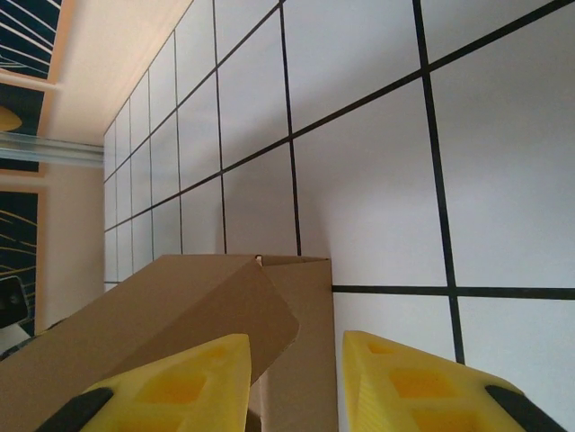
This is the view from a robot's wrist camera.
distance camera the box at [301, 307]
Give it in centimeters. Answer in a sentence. From the lens, the box at [301, 307] is about 19.8 centimeters away.
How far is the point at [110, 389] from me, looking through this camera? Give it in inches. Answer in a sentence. Relative to the camera, the point at [110, 389] sits at a depth of 2.5 inches.
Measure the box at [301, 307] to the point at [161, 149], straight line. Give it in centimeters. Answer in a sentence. The Euclidean distance from the box at [301, 307] to the point at [161, 149] measures 32.9 centimeters.
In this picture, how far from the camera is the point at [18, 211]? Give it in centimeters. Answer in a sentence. The point at [18, 211] has a depth from the camera of 71.0 centimeters.
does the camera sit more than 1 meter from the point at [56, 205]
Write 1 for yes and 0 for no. 0
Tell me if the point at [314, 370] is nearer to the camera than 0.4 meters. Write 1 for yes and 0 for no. 1
